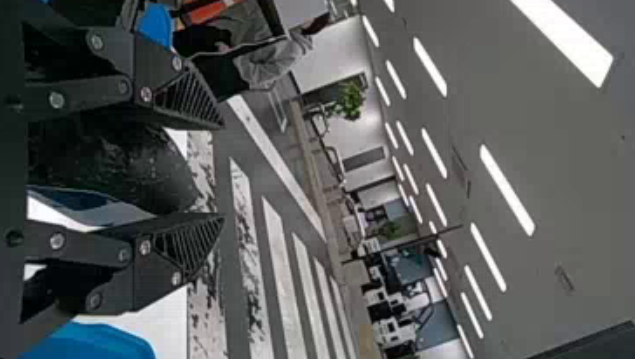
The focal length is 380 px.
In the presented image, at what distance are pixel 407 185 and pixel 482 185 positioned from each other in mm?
3666

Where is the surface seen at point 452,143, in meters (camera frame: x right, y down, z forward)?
(2.260, -0.597, 6.162)

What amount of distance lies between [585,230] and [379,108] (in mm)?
6144

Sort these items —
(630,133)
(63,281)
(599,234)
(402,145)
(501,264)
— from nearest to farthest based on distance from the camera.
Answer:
(63,281) < (630,133) < (599,234) < (501,264) < (402,145)

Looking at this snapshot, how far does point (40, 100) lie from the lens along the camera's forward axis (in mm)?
114

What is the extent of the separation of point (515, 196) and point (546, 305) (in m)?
1.501

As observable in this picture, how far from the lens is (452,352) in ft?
30.311

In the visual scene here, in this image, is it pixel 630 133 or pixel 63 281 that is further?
pixel 630 133

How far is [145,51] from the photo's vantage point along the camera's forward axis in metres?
0.158

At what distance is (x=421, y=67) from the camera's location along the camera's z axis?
614.9 centimetres

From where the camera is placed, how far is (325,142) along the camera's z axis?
8.816m

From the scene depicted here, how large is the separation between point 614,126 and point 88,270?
3093 mm

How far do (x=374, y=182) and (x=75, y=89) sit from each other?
9280 mm

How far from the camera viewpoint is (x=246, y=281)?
9.551 feet

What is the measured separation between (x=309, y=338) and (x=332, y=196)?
4.617m

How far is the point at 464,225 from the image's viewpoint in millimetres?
6964

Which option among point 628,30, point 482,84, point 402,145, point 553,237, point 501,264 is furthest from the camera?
point 402,145

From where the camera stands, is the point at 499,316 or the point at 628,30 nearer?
the point at 628,30

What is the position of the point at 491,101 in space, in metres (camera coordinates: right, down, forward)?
(1.998, -0.894, 4.193)

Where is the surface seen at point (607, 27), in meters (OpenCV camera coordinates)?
(1.795, -0.945, 2.174)

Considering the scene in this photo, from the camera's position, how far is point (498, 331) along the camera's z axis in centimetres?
705.5

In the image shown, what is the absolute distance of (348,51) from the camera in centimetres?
837.2

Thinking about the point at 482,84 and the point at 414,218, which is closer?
the point at 482,84
